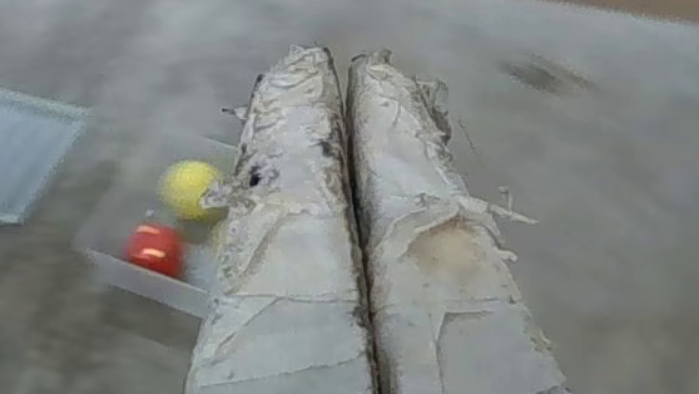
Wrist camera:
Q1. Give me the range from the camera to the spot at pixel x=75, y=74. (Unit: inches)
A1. Approx. 43 in.

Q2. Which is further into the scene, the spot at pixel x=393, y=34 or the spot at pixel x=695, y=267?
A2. The spot at pixel x=393, y=34.

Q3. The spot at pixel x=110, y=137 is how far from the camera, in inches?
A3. Approx. 40 in.

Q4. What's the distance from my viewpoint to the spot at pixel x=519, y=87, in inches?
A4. Approx. 41 in.

